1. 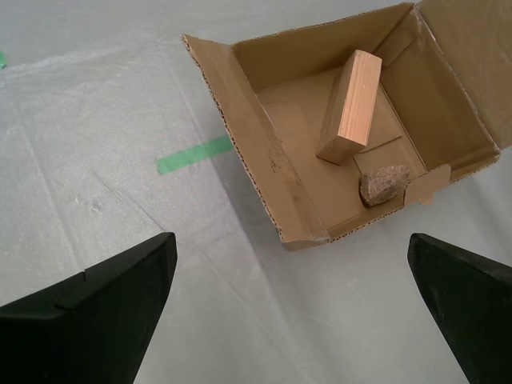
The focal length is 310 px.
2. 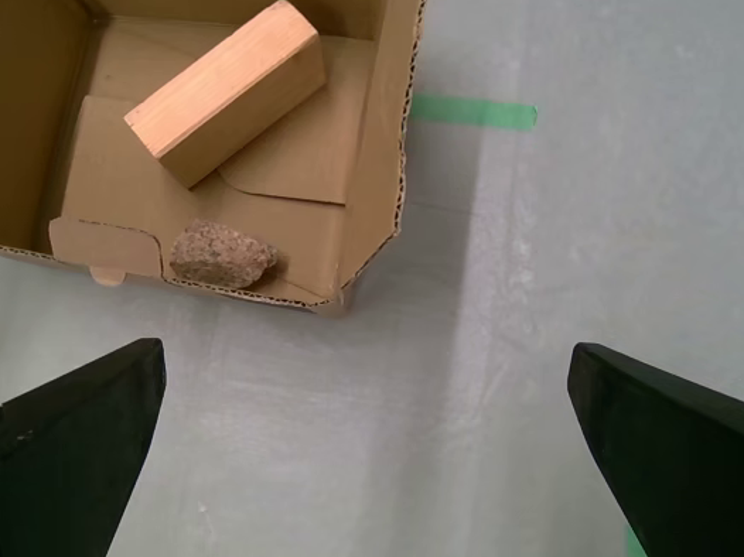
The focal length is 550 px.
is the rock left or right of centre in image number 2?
Left.

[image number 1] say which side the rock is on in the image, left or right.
Right.

